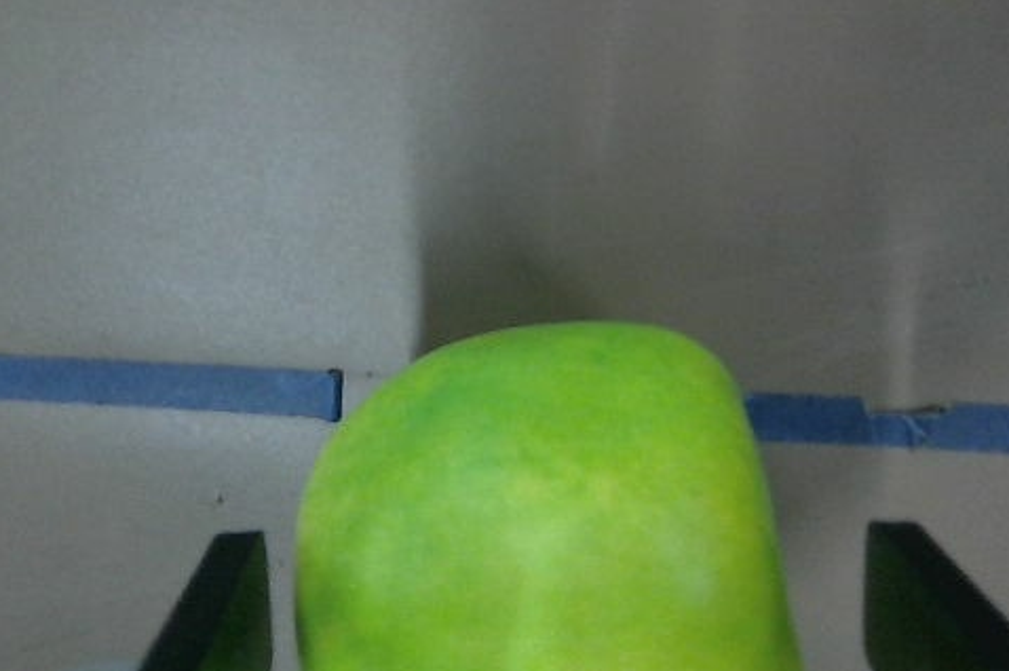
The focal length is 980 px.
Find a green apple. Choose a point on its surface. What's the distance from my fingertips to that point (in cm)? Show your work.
Where the fingertips would meet: pixel (559, 549), depth ~ 16.0 cm
Green apple: pixel (537, 522), depth ~ 12.3 cm
Forward = object depth - fingertip depth = 12.3 - 16.0 = -3.7 cm
Right of the fingertips ~ -0.6 cm
Down from the fingertips ~ -1.7 cm
Distance = sqrt(forward**2 + right**2 + down**2) = sqrt((-3.7)**2 + (-0.6)**2 + (-1.7)**2) = 4.1 cm
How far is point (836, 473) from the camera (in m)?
0.186
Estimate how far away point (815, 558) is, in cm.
19.0
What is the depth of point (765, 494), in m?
0.141
